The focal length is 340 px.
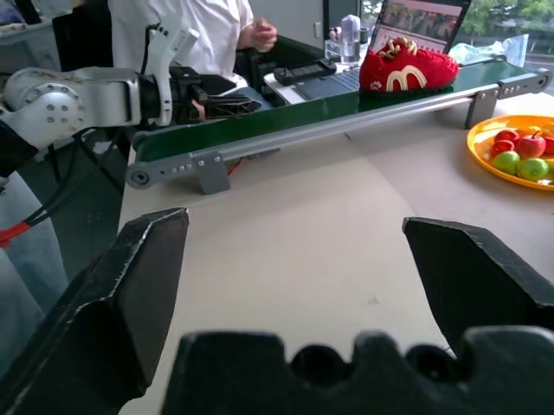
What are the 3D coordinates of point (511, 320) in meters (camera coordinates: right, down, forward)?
(0.043, 0.020, 0.061)

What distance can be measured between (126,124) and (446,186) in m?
0.425

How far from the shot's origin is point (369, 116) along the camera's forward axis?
1.706 feet

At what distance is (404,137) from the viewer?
0.557 m

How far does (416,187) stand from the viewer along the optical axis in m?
0.463

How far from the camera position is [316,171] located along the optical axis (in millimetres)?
519

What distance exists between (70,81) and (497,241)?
0.423 metres

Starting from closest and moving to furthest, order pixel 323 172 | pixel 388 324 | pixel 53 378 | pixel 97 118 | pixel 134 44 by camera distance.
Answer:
1. pixel 53 378
2. pixel 388 324
3. pixel 97 118
4. pixel 323 172
5. pixel 134 44

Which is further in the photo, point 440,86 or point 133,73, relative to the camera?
point 440,86

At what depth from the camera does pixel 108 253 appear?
0.067 metres

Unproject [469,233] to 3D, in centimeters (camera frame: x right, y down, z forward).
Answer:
(4.3, 0.6, 7.4)

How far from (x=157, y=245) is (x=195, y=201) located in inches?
16.75

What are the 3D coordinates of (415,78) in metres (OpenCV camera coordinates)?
(0.224, -0.203, 0.533)

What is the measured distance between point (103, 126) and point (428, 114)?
0.524m

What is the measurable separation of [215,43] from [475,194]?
2.782 feet

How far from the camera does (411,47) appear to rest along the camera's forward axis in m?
0.523

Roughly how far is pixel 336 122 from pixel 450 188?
0.181 metres

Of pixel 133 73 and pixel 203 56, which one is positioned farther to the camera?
pixel 203 56

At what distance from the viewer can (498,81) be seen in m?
0.533

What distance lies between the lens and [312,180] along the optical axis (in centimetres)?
50.3

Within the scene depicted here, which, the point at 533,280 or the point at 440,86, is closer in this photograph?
the point at 533,280

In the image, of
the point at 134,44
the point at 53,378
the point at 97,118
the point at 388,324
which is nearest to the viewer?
the point at 53,378

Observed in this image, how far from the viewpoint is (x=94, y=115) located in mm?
396
